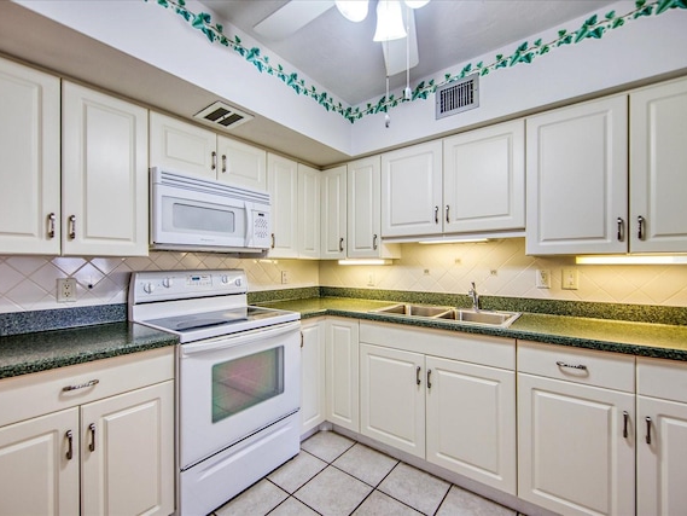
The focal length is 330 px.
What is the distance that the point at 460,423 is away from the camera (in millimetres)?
1815

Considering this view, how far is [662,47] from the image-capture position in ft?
4.93

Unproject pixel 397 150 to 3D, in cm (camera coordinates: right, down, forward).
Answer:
(39, -78, 239)

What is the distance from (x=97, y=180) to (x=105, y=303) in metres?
0.69

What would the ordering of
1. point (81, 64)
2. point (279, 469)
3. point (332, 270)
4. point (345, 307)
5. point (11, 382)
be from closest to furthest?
point (11, 382)
point (81, 64)
point (279, 469)
point (345, 307)
point (332, 270)

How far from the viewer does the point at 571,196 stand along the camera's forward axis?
1.77 m

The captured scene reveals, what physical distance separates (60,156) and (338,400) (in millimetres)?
2100

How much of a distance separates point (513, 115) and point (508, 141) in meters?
0.14

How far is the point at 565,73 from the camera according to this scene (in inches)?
67.8

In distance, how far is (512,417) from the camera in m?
1.66

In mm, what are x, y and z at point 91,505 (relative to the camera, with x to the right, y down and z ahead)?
(-992, 971, 1252)

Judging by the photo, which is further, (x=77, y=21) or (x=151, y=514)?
(x=151, y=514)

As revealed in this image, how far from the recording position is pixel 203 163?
196cm

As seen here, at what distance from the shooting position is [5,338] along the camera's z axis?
1429mm

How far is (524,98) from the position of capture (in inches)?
72.3

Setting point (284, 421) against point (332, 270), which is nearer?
point (284, 421)

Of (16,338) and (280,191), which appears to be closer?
(16,338)

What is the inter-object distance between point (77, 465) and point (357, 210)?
2.14 metres

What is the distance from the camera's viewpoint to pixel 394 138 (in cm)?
232

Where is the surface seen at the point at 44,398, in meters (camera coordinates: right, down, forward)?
(-1.08, 0.50, 1.14)

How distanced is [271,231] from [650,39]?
7.28 feet

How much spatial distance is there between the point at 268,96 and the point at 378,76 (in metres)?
0.82

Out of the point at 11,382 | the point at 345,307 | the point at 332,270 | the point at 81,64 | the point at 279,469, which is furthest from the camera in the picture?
the point at 332,270
